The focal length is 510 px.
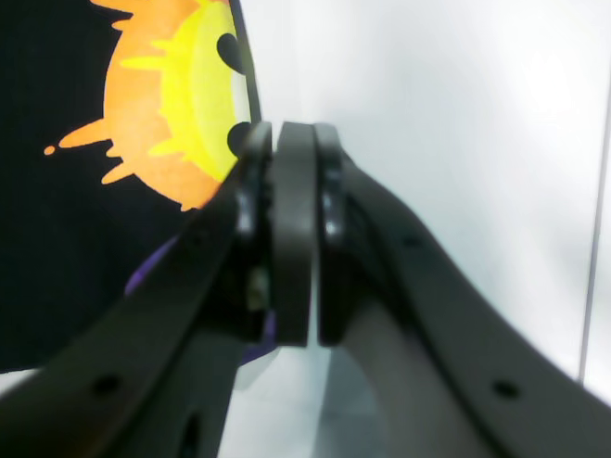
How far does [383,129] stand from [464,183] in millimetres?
35

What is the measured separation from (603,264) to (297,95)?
123mm

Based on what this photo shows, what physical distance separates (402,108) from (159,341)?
0.14 metres

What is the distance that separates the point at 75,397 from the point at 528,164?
0.16 m

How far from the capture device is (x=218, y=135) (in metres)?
0.20

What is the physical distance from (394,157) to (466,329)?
0.410 ft

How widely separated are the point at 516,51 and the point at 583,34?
0.81 inches

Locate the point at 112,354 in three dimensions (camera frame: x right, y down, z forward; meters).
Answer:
(-0.024, 0.016, 0.064)

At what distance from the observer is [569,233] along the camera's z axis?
0.17 metres

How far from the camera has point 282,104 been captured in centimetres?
20.2

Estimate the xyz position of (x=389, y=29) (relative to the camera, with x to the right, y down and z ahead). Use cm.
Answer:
(3.1, -7.4, 18.5)

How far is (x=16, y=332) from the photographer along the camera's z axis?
0.25m

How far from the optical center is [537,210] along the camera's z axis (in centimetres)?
16.9

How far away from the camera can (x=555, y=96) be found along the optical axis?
166 mm

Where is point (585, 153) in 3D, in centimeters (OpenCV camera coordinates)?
(9.1, -2.5, 16.4)

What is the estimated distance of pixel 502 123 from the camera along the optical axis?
17.2 cm

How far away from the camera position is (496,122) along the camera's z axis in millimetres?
173

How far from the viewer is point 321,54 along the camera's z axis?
0.20 meters
